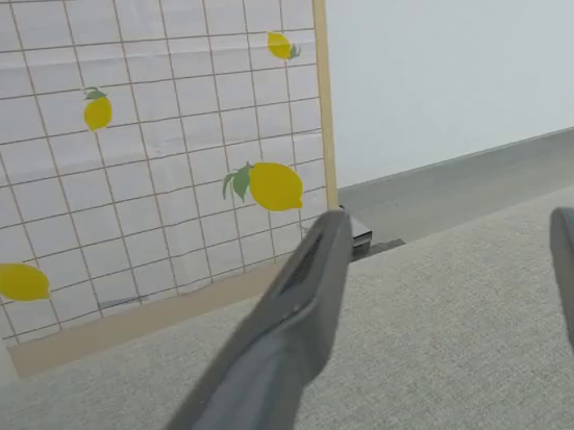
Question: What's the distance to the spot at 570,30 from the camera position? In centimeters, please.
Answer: 107.4

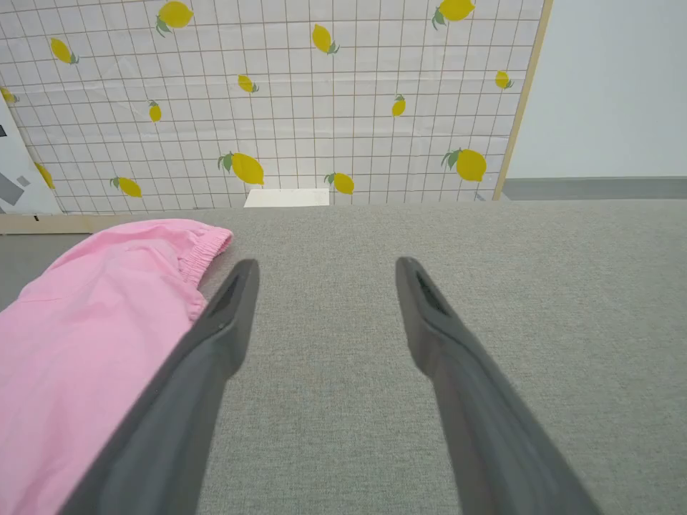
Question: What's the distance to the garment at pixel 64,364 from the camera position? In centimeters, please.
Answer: 20.1

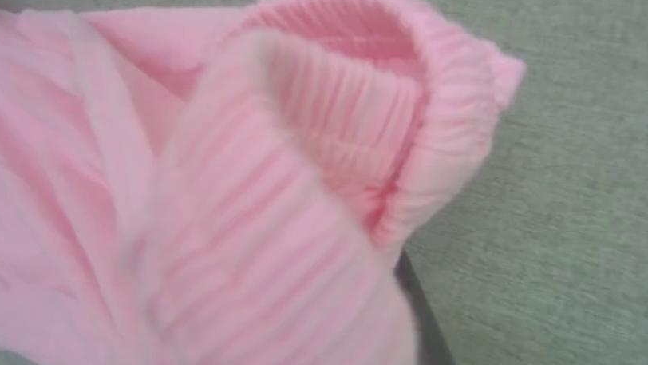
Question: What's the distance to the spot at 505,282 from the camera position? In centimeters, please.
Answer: 11.3

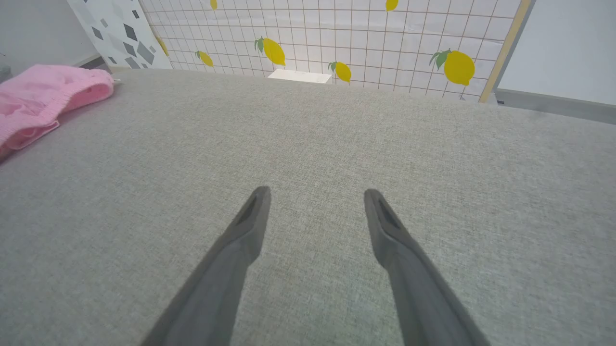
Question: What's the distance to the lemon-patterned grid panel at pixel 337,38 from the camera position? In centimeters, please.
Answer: 66.4

